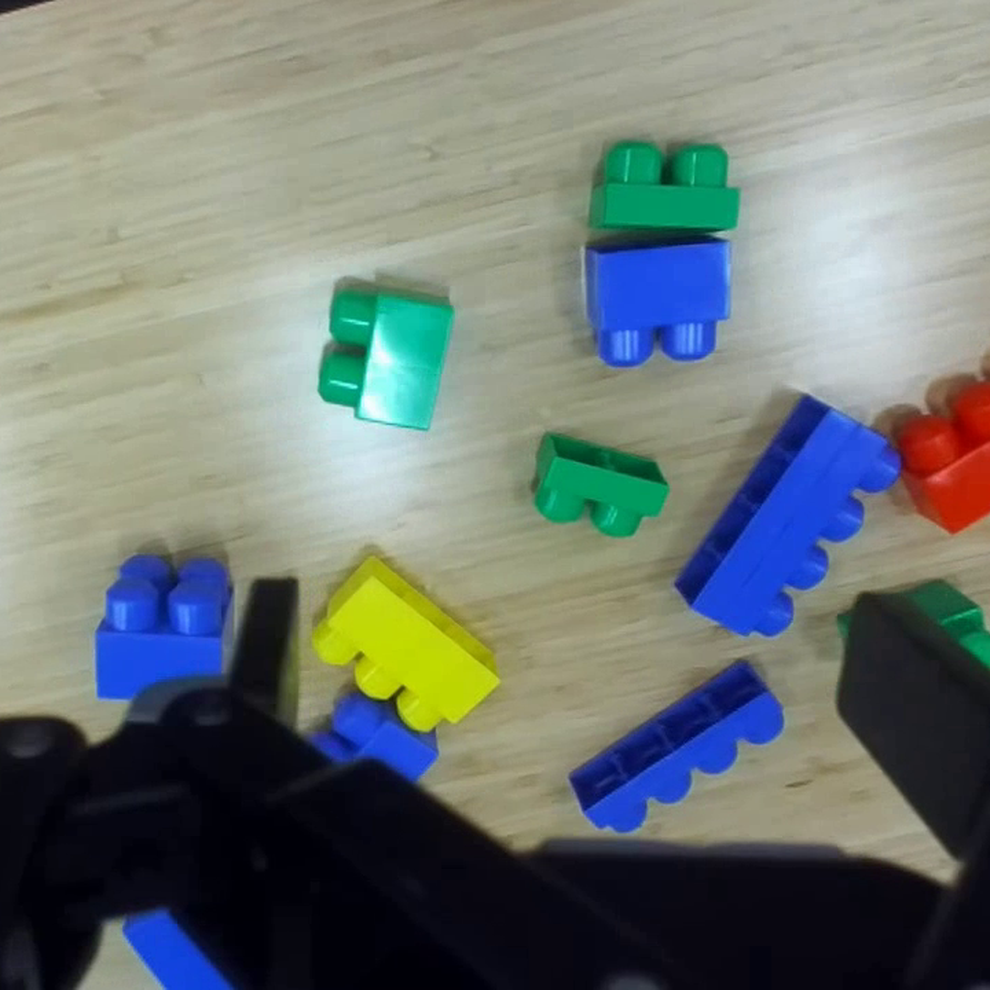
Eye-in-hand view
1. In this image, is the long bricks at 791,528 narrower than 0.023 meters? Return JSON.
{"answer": false}
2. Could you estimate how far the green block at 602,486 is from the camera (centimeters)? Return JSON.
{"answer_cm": 51.4}
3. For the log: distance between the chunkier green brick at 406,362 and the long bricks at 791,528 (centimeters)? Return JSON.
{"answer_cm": 22.2}
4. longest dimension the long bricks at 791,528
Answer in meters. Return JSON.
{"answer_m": 0.127}
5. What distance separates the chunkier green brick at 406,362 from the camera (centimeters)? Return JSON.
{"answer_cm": 49.1}
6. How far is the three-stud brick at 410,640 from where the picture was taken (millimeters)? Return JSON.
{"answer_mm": 543}
